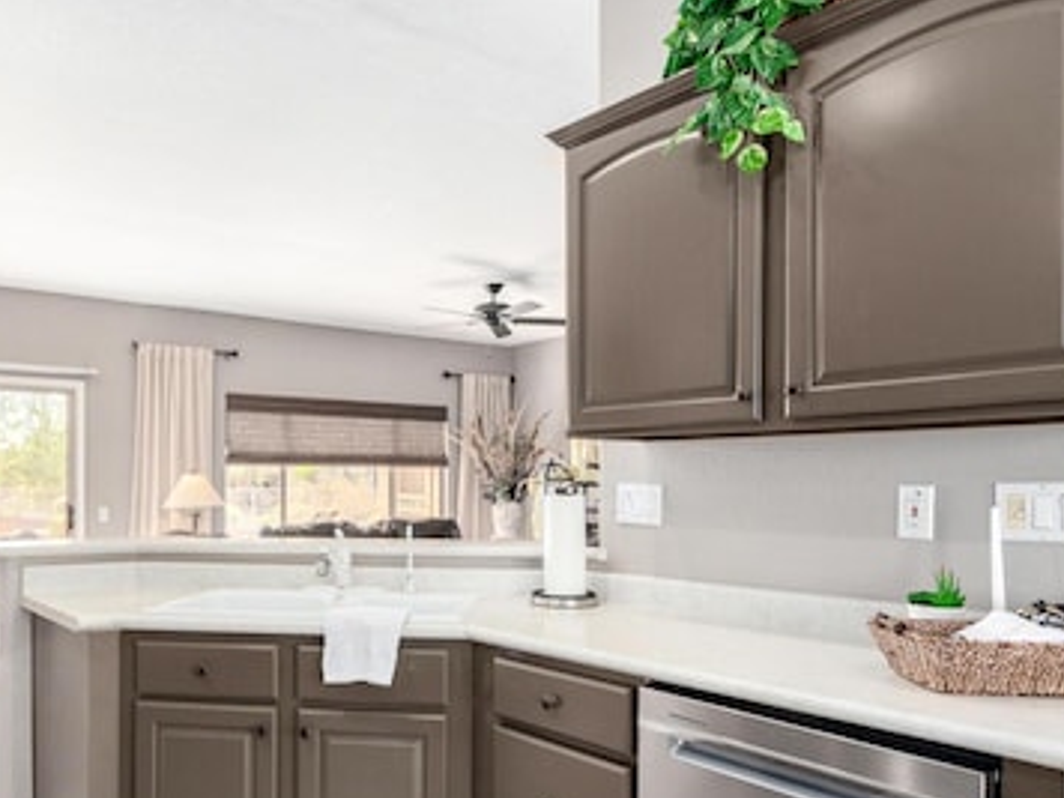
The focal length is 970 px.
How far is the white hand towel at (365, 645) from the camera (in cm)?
229.5
